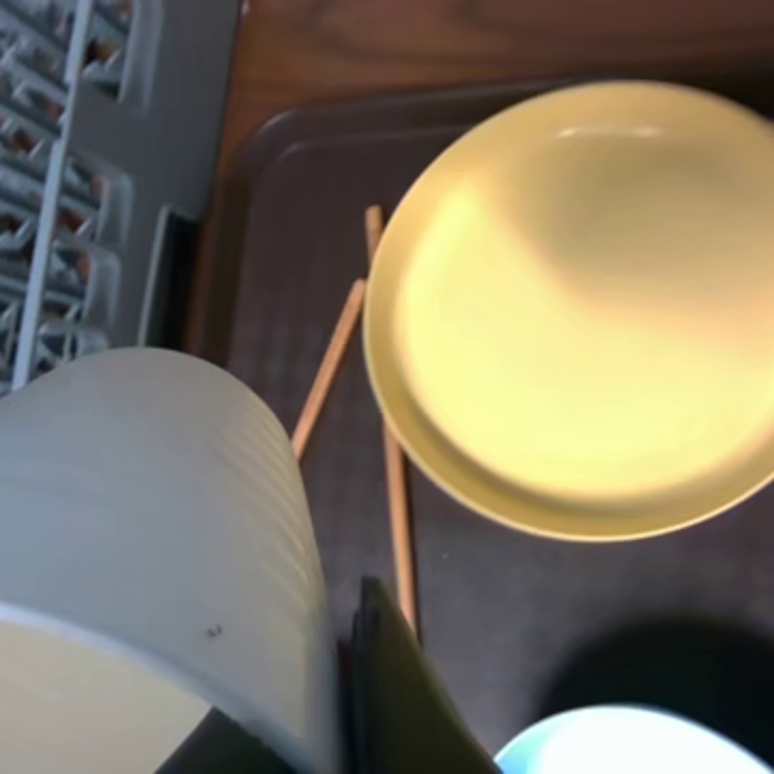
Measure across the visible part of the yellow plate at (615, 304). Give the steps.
Actual size: about 18.4 cm
Opposite edges: (613, 82), (613, 538)
Size in pixels = 538 - 82 = 456 px
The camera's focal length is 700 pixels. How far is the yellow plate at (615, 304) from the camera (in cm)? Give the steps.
Distance = focal length * actual size / size in pixels = 700 * 18.4 / 456 = 28.2 cm
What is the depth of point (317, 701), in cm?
7.1
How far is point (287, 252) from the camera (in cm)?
36.4
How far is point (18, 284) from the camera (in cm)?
43.5
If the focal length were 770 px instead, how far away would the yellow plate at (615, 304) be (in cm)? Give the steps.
Distance = focal length * actual size / size in pixels = 770 * 18.4 / 456 = 31.1 cm
